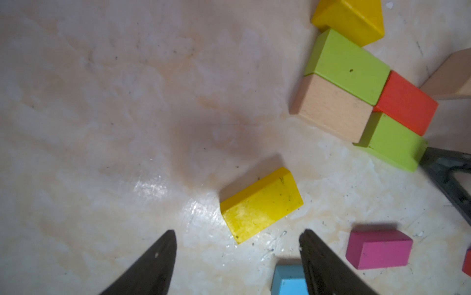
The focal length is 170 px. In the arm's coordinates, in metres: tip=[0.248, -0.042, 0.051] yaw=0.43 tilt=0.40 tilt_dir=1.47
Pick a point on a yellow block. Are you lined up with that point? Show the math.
Yellow block: pixel (260, 204)
Spot straight below the gripper: (230, 213)
Offset right in the picture ≈ 0.022 m
Offset up in the picture ≈ 0.005 m
Picture right, in the arm's axes = (cos(yaw), sin(yaw)) = (cos(0.43), sin(0.43)) = (0.909, 0.417)
Picture up, in the arm's axes = (-sin(yaw), cos(yaw)) = (-0.417, 0.909)
Move = offset right × picture right + offset up × picture up = 0.022 × (0.909, 0.417) + 0.005 × (-0.417, 0.909) = (0.018, 0.014) m
New position = tip + move = (0.248, -0.042) + (0.018, 0.014) = (0.266, -0.028) m
Length of the move = √(0.018² + 0.014²) = 0.023 m
Lined up (within 0.02 m)? 0.023 ≥ 0.02, so no
